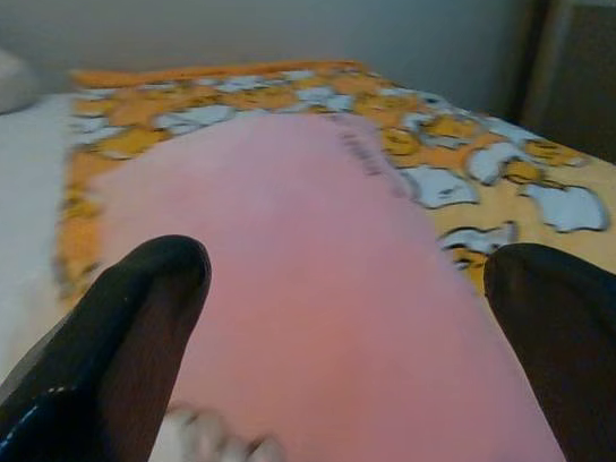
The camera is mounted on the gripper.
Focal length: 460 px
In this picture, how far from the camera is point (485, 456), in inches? 7.0 in
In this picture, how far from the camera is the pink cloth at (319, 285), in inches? 8.8 in
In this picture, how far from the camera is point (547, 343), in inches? 3.3 in
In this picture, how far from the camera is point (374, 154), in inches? 13.0 in
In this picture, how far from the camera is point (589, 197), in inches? 23.9 in
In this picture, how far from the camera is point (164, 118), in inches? 35.6 in
